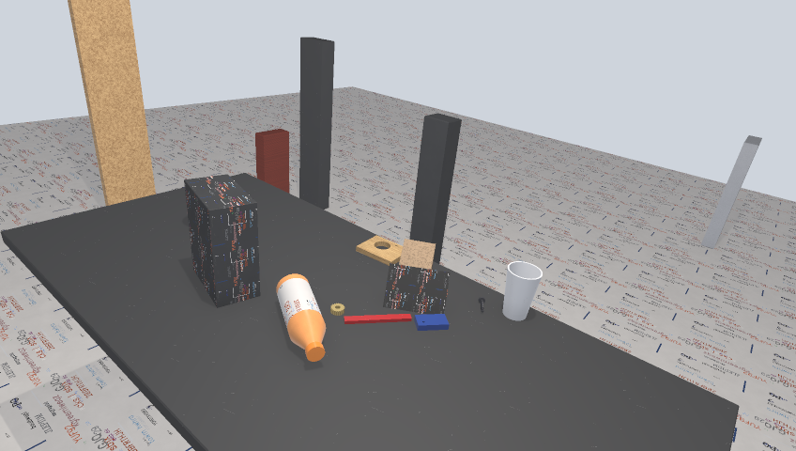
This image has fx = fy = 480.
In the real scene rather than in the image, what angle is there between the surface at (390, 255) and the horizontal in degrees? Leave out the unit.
1

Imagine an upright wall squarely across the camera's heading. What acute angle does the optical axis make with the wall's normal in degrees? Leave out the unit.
26

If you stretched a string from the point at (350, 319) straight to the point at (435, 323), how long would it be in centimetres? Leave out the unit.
15.9

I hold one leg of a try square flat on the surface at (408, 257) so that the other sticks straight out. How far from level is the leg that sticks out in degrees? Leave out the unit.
50

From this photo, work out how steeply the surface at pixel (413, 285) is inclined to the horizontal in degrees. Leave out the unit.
57

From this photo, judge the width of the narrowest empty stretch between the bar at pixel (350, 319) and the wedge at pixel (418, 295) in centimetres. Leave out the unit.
1.7

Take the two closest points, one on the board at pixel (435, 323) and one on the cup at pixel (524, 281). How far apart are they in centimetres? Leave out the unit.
12.8

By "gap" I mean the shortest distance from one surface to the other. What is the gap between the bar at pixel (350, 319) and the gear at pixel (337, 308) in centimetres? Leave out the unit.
1.4

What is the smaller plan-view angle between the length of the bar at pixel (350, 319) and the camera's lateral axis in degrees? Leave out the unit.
11

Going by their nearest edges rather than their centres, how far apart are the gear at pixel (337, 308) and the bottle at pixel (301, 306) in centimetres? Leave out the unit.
3.5

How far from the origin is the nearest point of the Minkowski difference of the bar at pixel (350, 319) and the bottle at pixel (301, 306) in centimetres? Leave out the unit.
5.0

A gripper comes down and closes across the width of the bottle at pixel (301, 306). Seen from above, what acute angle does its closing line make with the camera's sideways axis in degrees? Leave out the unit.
24

